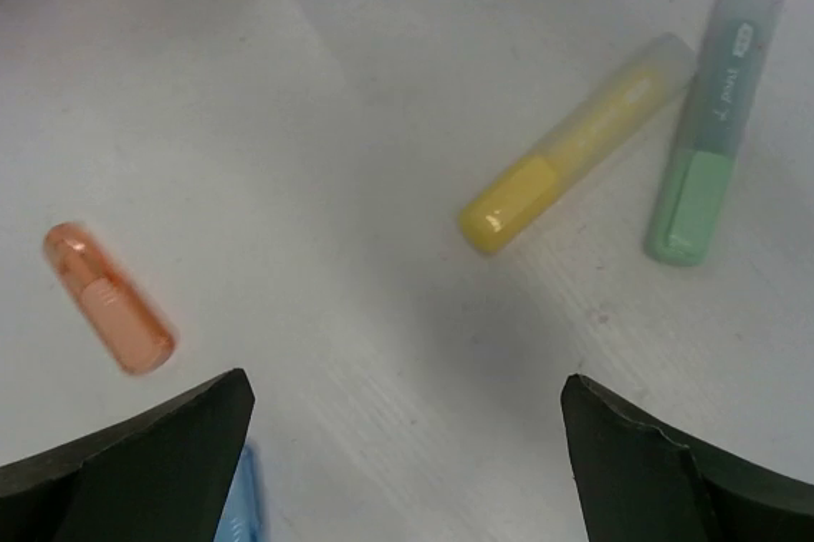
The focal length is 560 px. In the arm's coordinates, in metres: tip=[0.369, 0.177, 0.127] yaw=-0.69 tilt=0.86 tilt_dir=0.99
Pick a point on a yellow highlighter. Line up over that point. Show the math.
Yellow highlighter: at (572, 141)
Spot straight below the gripper: (444, 350)
Offset right in the image ≈ 0.055 m
Offset up in the image ≈ 0.091 m
Image right, in the arm's axes = (cos(yaw), sin(yaw)) = (cos(-0.69), sin(-0.69)) = (0.771, -0.637)
Image up, in the arm's axes = (-sin(yaw), cos(yaw)) = (0.637, 0.771)
Move = offset right × image right + offset up × image up = 0.055 × (0.771, -0.637) + 0.091 × (0.637, 0.771) = (0.100, 0.035) m
Target = tip + move = (0.369, 0.177) + (0.100, 0.035) = (0.469, 0.212) m
Distance to move = √(0.100² + 0.035²) = 0.106 m
Lined up to begin with (within 0.02 m)? 0.106 ≥ 0.02, so no
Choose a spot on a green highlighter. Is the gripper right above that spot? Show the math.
Green highlighter: at (708, 135)
Spot straight below the gripper: (444, 350)
Offset right in the image ≈ 0.109 m
Offset up in the image ≈ 0.091 m
Image right, in the arm's axes = (cos(yaw), sin(yaw)) = (cos(-0.69), sin(-0.69)) = (0.771, -0.637)
Image up, in the arm's axes = (-sin(yaw), cos(yaw)) = (0.637, 0.771)
Move = offset right × image right + offset up × image up = 0.109 × (0.771, -0.637) + 0.091 × (0.637, 0.771) = (0.142, 0.001) m
Target = tip + move = (0.369, 0.177) + (0.142, 0.001) = (0.511, 0.178) m
Distance to move = √(0.142² + 0.001²) = 0.142 m
Lined up (within 0.02 m)? 0.142 ≥ 0.02, so no
